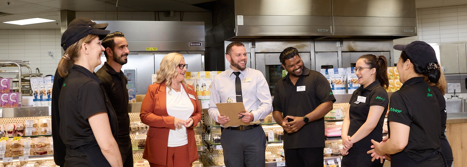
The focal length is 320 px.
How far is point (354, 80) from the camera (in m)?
3.668
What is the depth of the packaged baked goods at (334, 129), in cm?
360.0
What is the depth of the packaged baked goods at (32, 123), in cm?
312.1
